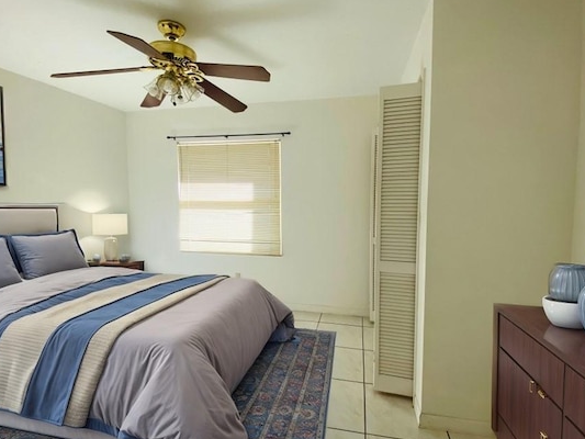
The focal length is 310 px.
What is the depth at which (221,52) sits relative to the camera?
8.36 feet

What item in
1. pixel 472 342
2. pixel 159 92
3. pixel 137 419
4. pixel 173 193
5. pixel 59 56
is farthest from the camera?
pixel 173 193

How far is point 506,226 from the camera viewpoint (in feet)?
5.60

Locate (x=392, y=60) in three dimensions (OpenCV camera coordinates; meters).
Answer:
(0.87, -1.37, 2.64)

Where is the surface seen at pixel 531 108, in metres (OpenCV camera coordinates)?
(1.30, -0.60, 1.64)

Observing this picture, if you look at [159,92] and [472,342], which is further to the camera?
[159,92]

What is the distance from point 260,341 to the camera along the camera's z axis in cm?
247

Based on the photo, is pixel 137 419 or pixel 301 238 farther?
pixel 301 238

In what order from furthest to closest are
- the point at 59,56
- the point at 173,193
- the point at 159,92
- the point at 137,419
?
the point at 173,193 > the point at 59,56 > the point at 159,92 > the point at 137,419

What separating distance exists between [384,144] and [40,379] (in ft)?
7.79

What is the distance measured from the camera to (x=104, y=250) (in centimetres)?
385

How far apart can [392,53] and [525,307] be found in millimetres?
2088

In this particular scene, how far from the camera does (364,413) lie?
6.62ft

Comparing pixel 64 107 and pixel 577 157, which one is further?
pixel 64 107

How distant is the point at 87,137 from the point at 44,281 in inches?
78.3

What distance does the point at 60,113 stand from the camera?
345 centimetres

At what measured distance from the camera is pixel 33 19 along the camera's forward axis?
2117mm

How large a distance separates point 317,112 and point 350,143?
0.54 m

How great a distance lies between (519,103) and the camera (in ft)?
5.41

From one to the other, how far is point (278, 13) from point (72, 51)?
5.75 feet

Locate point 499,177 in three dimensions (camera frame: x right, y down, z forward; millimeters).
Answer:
(1157, -237, 1696)

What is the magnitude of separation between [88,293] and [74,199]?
1.83 metres

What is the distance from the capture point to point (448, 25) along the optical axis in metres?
1.71
